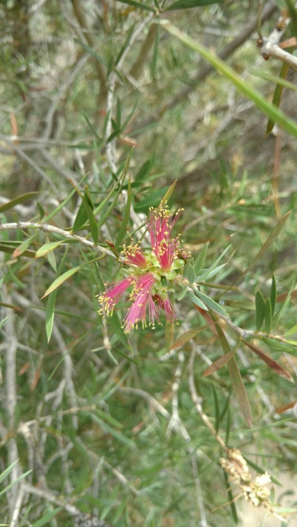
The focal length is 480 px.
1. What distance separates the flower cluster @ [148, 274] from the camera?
Somewhere near 23.0 cm.
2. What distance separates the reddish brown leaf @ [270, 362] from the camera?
Somewhere near 24.0 cm.
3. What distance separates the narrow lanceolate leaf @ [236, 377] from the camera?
Somewhere near 24.1 cm.
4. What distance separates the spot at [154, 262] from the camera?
Somewhere near 22.8 cm.
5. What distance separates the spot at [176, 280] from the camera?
Somewhere near 22.8 cm.
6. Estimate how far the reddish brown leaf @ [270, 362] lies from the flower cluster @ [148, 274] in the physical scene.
Approximately 7.7 cm.
